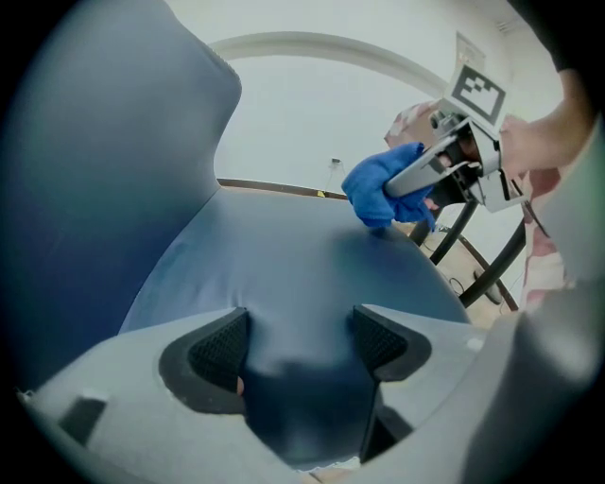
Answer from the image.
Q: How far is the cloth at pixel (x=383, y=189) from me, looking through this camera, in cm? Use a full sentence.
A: Along the camera's viewing axis, the cloth at pixel (x=383, y=189) is 16.5 cm out.
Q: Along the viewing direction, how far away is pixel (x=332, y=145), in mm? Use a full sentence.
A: Pixel (x=332, y=145) sits 1134 mm from the camera.
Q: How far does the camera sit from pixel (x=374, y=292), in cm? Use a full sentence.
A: In camera coordinates, pixel (x=374, y=292) has a depth of 13.3 cm.
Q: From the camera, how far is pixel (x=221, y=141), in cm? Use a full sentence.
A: Pixel (x=221, y=141) appears at a camera distance of 116.4 cm.
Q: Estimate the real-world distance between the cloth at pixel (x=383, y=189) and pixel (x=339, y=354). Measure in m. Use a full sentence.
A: The cloth at pixel (x=383, y=189) and pixel (x=339, y=354) sit about 0.185 m from each other.
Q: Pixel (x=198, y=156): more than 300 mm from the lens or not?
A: no
